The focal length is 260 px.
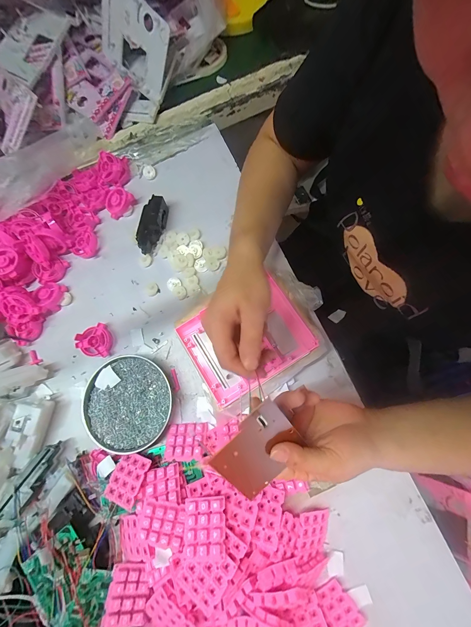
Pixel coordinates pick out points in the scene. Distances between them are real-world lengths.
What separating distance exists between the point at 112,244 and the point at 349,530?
567mm

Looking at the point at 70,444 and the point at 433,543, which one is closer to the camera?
the point at 433,543

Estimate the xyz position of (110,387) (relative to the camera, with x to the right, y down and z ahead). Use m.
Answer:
(-0.189, 0.113, 0.390)

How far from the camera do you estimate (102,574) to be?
12.93 inches

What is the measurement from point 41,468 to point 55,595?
14.6 centimetres

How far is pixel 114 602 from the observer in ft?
1.026

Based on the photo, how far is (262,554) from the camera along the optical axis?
0.308 meters

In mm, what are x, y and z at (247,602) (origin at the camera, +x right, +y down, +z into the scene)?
(14, 336, 299)

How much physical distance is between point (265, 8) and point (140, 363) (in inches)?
27.74

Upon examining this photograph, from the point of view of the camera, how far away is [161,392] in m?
0.398

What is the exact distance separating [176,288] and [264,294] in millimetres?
220

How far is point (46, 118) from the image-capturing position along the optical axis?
46.0 cm

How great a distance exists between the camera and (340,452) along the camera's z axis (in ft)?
0.746

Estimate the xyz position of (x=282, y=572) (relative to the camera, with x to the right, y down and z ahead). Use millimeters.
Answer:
(54, 303, 302)

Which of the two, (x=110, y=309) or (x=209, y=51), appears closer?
(x=110, y=309)

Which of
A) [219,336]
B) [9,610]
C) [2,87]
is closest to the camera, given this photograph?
[219,336]

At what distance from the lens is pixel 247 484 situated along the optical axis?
0.750 feet

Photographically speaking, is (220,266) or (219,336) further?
(220,266)

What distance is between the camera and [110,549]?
0.368 meters

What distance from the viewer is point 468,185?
192mm

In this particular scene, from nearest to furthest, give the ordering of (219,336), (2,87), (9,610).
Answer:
(219,336), (9,610), (2,87)

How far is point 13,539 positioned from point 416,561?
532 millimetres

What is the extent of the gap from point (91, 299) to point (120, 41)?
1.561 ft
